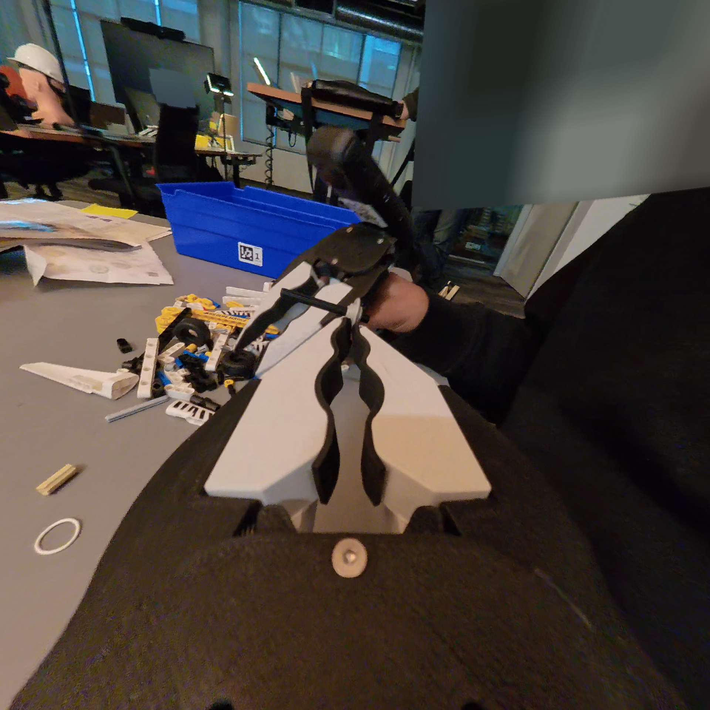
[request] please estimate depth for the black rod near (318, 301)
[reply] Its depth is about 0.184 meters.
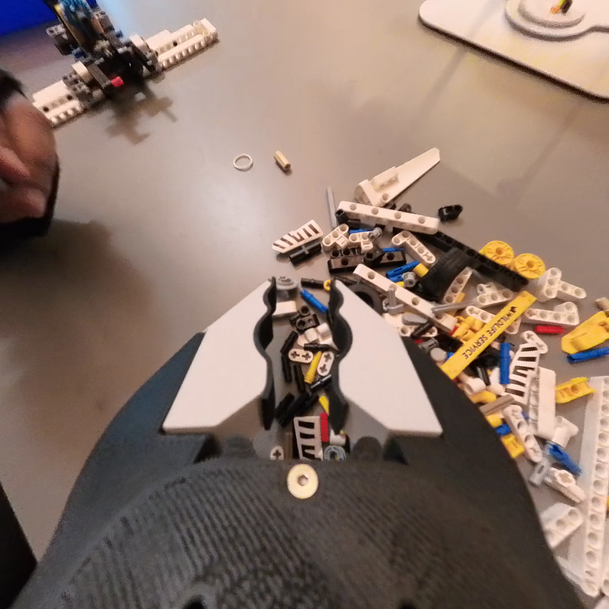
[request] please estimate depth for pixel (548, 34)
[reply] Its depth is about 0.250 meters.
